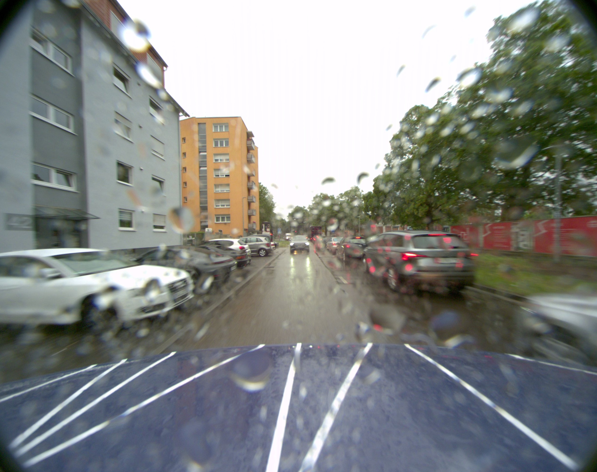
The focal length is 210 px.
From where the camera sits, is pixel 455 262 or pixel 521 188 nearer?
pixel 455 262

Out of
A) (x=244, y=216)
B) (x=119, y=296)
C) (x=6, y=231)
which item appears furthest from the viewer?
(x=244, y=216)

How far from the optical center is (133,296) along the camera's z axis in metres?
3.56

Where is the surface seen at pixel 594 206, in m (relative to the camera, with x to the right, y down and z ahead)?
(15.88, -1.71, 11.29)

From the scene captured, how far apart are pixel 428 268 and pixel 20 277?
26.6 ft

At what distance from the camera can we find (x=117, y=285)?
12.3 ft

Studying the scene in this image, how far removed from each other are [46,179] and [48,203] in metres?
2.60

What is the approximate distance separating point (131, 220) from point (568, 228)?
840 inches

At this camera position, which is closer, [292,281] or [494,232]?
[292,281]

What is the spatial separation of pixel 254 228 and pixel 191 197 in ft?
41.4

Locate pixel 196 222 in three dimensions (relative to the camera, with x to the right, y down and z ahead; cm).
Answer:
(-1884, -283, 3822)

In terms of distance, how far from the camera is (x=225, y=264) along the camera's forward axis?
6.64m

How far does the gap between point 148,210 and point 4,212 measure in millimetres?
6903

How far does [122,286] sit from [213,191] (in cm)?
3770

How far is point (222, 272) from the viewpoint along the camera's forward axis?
6346 millimetres

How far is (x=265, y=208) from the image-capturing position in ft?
202

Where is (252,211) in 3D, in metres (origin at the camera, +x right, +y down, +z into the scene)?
(-9.44, -5.42, 41.81)

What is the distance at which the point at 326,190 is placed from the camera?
7091 cm

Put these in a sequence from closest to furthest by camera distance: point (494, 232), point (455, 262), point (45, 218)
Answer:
point (455, 262), point (45, 218), point (494, 232)

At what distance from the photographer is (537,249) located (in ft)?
30.1

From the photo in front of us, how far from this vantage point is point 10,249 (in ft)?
24.6

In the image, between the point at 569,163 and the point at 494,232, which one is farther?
the point at 569,163

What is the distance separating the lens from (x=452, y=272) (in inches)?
181
